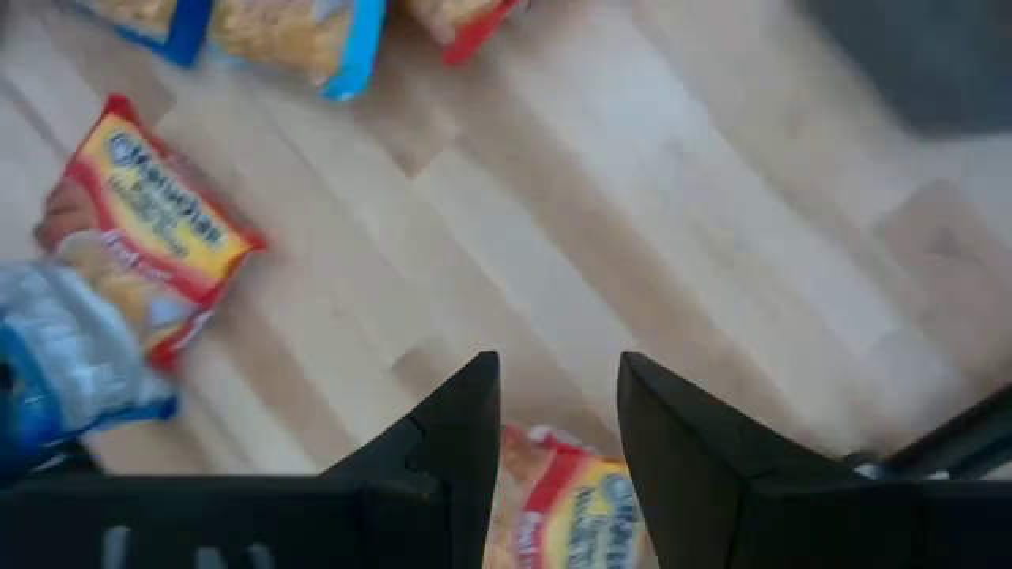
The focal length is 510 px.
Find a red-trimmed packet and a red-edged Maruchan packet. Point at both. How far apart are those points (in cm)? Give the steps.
Red-trimmed packet: at (566, 516), depth ~ 27.7 cm
Red-edged Maruchan packet: at (138, 226), depth ~ 31.6 cm
Gap in the image plane ~ 31.0 cm
Depth gap = 31.6 - 27.7 = 3.9 cm
Total distance = sqrt(gap in the image plane**2 + depth gap**2) = sqrt(31.0**2 + 3.9**2) = 31.2 cm
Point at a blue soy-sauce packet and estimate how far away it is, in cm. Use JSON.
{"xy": [163, 24], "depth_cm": 30.4}
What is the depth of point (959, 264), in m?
0.261
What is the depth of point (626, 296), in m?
0.295
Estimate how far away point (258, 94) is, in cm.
32.7
